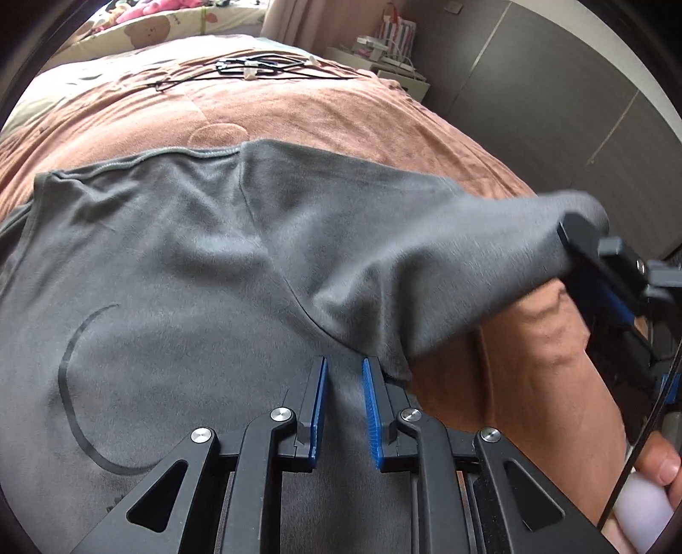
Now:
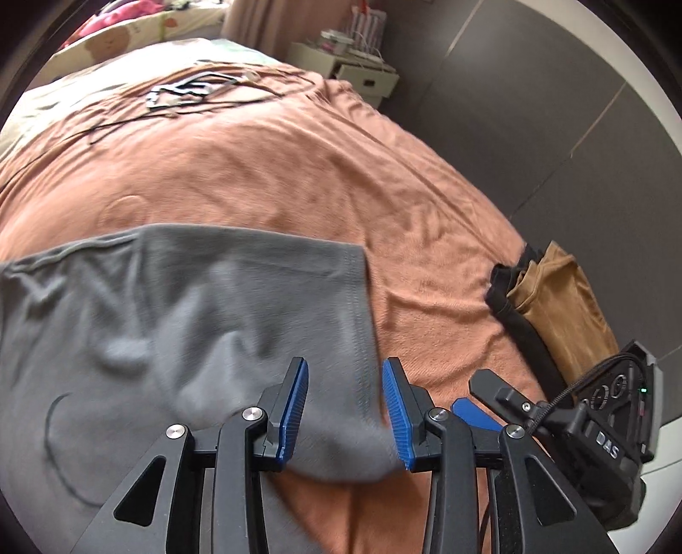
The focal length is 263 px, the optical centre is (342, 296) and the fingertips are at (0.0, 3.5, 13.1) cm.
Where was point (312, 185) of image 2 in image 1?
[405, 144]
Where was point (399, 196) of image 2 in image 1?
[471, 168]
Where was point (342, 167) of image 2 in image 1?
[426, 136]
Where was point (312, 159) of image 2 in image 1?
[400, 124]
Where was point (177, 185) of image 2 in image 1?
[278, 121]
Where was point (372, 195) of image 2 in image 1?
[452, 163]
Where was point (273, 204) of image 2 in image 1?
[376, 151]
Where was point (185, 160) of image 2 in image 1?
[283, 104]
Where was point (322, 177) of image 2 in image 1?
[412, 140]
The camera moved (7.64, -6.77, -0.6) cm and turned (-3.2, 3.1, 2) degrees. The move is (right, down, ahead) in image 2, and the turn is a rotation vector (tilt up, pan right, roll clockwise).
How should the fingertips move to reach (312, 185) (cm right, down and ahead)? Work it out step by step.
In image 1: (405, 144)
Lens distortion: too large to triangulate
Estimated depth ≈ 23.7 cm
Right of the camera ≈ -2.9 cm
Down from the camera ≈ -10.7 cm
From the fingertips = (right, down, depth) − fingertips = (-2.9, -10.7, 23.7) − (0.0, 3.5, 13.1) = (-2.9, -14.2, 10.6) cm
Would closing now pinch that exact spot? no
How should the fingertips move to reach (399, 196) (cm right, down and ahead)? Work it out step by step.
In image 1: (471, 168)
Lens distortion: too large to triangulate
Estimated depth ≈ 27.7 cm
Right of the camera ≈ 6.5 cm
Down from the camera ≈ -11.3 cm
From the fingertips = (right, down, depth) − fingertips = (6.5, -11.3, 27.7) − (0.0, 3.5, 13.1) = (6.5, -14.8, 14.6) cm
Would closing now pinch that exact spot? no
